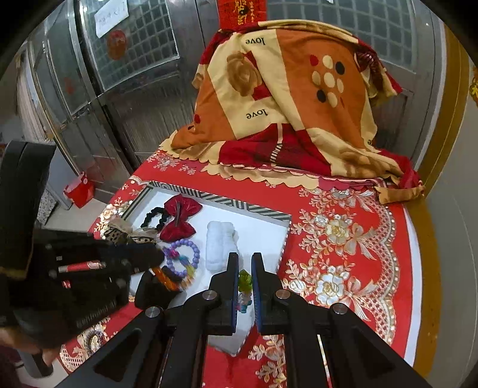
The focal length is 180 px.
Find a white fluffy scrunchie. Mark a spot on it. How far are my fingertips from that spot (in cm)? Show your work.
Where the fingertips would meet: at (242, 262), depth ≈ 12.9 cm
White fluffy scrunchie: at (220, 245), depth ≈ 27.0 cm
Forward = object depth − fingertip depth = 27.0 − 12.9 = 14.1 cm
Right of the fingertips ≈ -3.2 cm
Down from the fingertips ≈ 1.3 cm
Total distance = √(forward² + right² + down²) = √(14.1² + (-3.2)² + 1.3²) = 14.5 cm
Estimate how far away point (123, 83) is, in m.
0.636
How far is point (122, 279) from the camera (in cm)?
10.1
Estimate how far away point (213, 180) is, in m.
0.426
